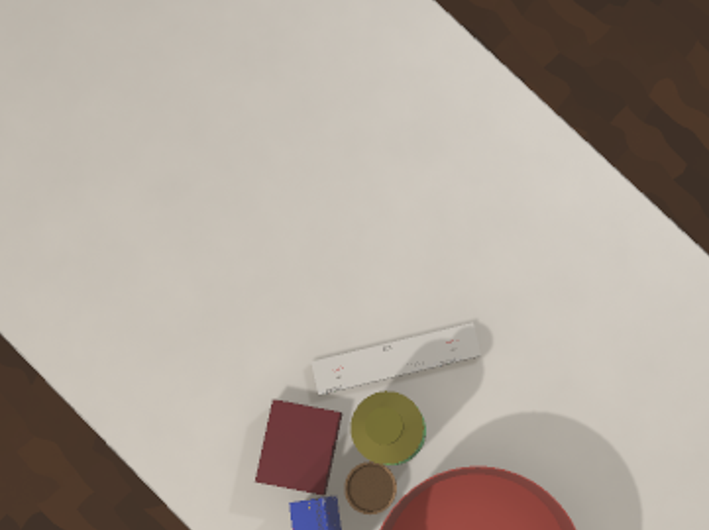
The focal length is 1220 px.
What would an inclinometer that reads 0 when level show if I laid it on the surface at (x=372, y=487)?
0°
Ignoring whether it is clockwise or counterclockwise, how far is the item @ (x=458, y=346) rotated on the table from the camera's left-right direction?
13°
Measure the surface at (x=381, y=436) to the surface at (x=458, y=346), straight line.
6.6 in
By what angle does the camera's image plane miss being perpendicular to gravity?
11°
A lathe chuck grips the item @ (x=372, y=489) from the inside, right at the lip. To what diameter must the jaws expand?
1.6 in
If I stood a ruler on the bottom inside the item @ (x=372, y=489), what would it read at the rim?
0.8 in
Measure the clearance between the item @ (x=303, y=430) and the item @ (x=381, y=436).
0.7 in
